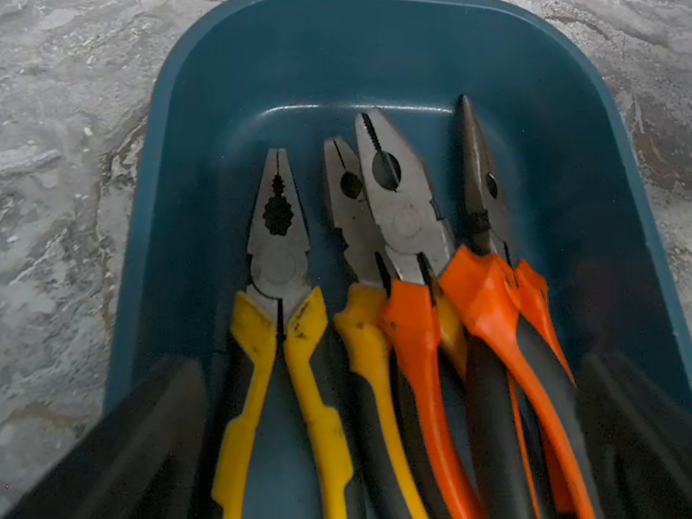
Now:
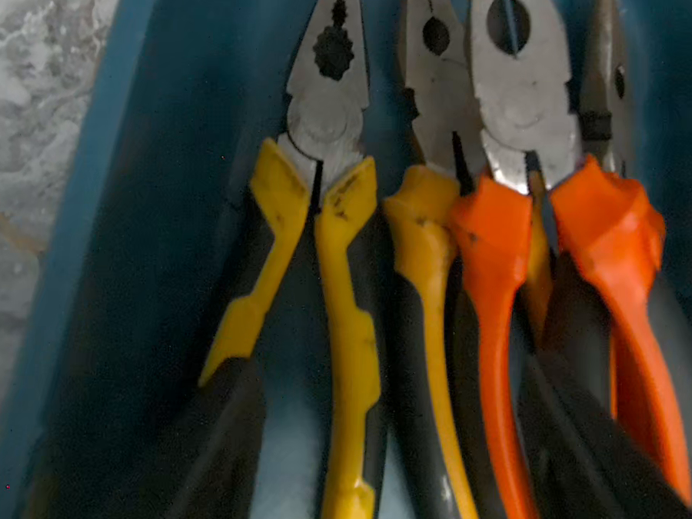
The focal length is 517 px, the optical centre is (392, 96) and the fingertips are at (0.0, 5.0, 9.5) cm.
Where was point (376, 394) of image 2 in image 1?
[349, 471]
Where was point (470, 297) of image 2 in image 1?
[404, 373]
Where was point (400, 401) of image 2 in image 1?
[370, 474]
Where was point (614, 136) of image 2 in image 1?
[492, 226]
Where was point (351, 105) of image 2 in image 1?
[297, 251]
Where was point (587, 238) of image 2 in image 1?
[465, 303]
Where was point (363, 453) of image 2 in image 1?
out of view
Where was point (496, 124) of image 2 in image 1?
[393, 240]
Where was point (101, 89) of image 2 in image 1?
[124, 288]
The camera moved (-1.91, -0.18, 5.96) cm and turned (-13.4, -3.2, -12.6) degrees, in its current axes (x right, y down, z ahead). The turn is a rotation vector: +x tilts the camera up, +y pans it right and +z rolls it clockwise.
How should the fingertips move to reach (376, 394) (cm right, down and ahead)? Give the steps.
In image 1: (349, 471)
Lens distortion: small
With the camera's turn undone = (349, 471) rotated by (13.4, 3.2, 12.6) degrees = (323, 297)
Parallax in y = 297 - 394 = -97 px
Pixels from centre = 297 - 96 = 201 px
Depth = (focal length * move down - pixels from centre * move ahead) / parallax = (517 * (-0.18) - 201 * 5.96) / (-97) = (-93.06 - 1197.96) / (-97) = -1291.02 / (-97) = 13.3 cm
Right of the camera: about -0.4 cm
Down from the camera: about 7.2 cm
Offset = (right, down, depth) - fingertips = (-0.4, 7.2, 13.3) - (0.0, 5.0, 9.5) = (-0.4, 2.2, 3.8) cm
Is that point where the fingertips would close? no
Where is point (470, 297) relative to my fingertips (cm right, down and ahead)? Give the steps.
In image 1: (404, 373)
Lens distortion: small
With the camera's turn undone = (404, 373) rotated by (13.4, 3.2, 12.6) degrees = (388, 233)
Parallax in x = 388 - 470 = -82 px
Pixels from centre = 388 - 392 = -4 px
Depth = (focal length * move right - pixels from centre * move ahead) / parallax = (517 * (-1.91) - (-4) * 5.96) / (-82) = (-987.47 - (-23.84)) / (-82) = -963.63 / (-82) = 11.8 cm
Right of the camera: about 1.8 cm
Down from the camera: about 4.3 cm
Offset = (right, down, depth) - fingertips = (1.8, 4.3, 11.8) - (0.0, 5.0, 9.5) = (1.8, -0.7, 2.3) cm
Is that point where the fingertips would close? no
